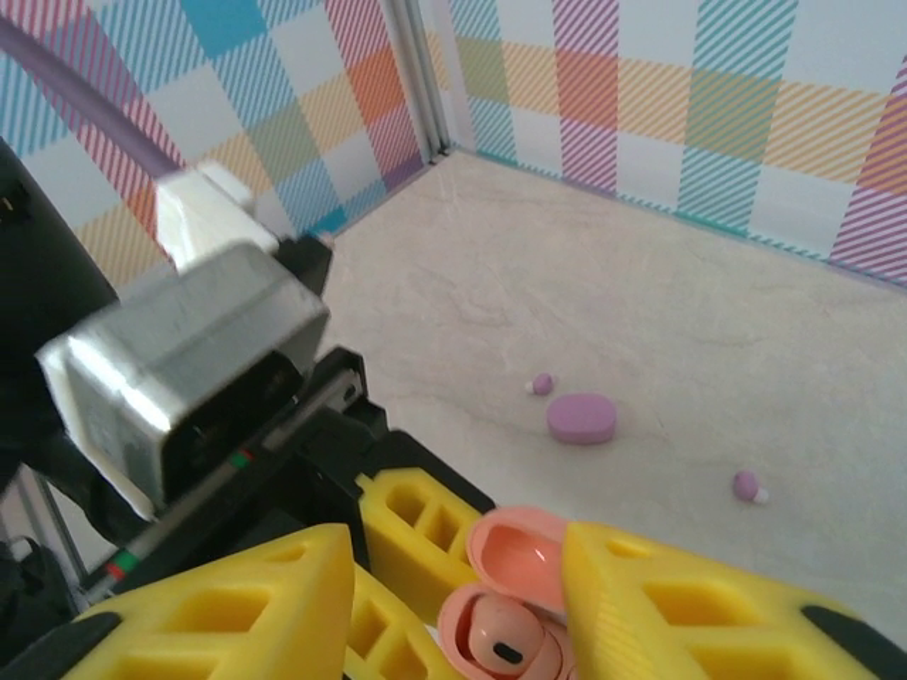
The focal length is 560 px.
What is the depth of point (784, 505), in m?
0.423
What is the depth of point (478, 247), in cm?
71.4
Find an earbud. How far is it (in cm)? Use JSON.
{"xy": [512, 645], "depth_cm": 11.7}
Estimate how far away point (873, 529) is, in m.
0.398
